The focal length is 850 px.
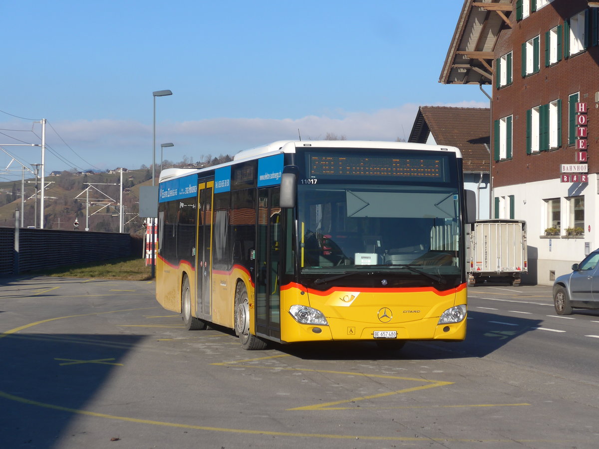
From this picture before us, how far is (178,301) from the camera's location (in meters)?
16.5

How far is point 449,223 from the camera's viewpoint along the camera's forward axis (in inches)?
432

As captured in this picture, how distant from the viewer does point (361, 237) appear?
418 inches

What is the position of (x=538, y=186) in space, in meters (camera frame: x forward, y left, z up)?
(38.41, -10.75, 1.70)

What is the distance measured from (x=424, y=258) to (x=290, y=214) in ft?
5.86

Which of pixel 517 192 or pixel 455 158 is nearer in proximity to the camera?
pixel 455 158

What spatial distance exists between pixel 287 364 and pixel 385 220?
234 cm

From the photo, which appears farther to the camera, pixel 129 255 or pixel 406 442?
pixel 129 255

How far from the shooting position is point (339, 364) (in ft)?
37.3

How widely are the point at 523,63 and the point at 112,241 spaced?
36.5m

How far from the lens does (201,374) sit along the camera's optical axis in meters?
10.4

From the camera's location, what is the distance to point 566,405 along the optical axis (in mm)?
8391

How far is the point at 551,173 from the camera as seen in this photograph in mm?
37031

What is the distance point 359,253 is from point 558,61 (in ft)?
93.8

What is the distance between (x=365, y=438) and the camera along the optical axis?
683 centimetres

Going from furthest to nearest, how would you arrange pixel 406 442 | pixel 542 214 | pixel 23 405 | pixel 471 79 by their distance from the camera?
pixel 471 79 → pixel 542 214 → pixel 23 405 → pixel 406 442

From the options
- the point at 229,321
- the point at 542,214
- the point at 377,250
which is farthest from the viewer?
the point at 542,214

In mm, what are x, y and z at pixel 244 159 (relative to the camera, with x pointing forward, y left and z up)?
(12914, 827, 978)

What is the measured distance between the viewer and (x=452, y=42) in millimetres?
45750

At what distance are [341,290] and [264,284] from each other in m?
1.38

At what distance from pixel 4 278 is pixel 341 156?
27.9 metres

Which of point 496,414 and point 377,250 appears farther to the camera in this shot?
point 377,250

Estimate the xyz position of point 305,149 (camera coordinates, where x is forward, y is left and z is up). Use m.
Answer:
(10.98, -0.08, 0.97)
